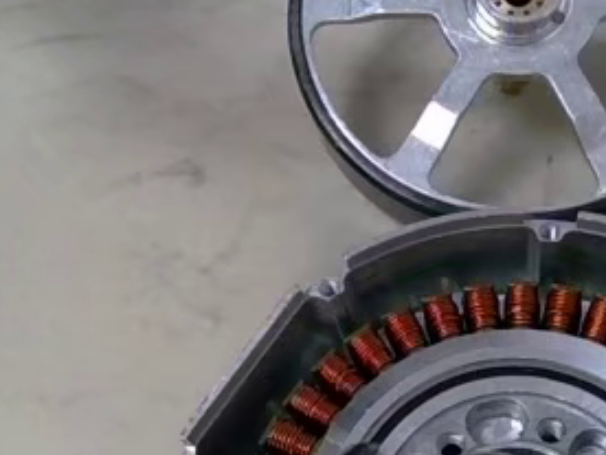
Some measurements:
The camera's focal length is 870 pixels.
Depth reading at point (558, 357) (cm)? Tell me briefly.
Point (558, 357) appears at a camera distance of 11.6 cm.
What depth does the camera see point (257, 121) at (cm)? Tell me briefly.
The scene depth at point (257, 121) is 18.2 cm.
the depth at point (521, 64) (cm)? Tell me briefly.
Looking through the camera, point (521, 64) is about 15.1 cm away.
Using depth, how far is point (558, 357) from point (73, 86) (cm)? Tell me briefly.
The straight-line distance between point (558, 357) and point (73, 86) is 12.8 cm.
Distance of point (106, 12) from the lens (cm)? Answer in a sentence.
Seen from the camera, point (106, 12) lies at a depth of 21.1 cm.
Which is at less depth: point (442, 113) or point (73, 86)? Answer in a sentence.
Between point (442, 113) and point (73, 86), the one that comes first in depth is point (442, 113).
